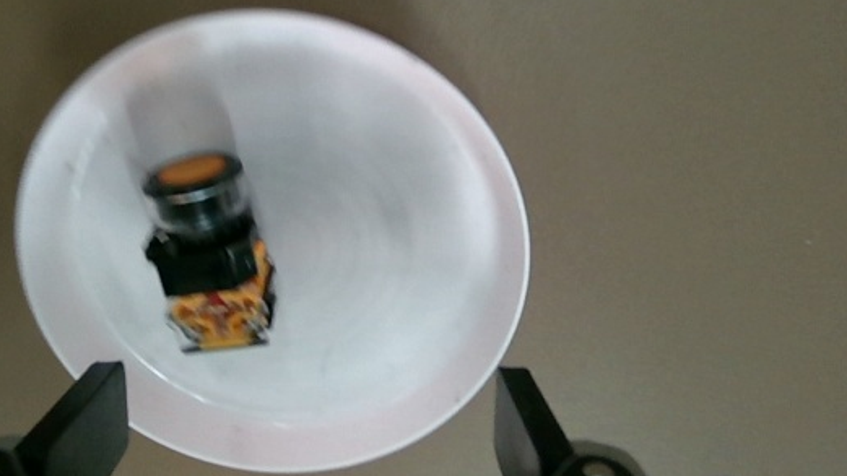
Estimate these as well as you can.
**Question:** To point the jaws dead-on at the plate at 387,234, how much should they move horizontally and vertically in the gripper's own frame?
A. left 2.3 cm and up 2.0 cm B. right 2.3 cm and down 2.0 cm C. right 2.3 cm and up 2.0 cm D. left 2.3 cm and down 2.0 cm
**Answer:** C

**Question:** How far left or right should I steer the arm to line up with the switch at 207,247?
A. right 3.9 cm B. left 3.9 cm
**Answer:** B

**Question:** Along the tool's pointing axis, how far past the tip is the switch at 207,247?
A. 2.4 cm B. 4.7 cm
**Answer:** B

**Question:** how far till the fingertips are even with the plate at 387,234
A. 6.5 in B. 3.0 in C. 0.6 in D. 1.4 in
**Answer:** B

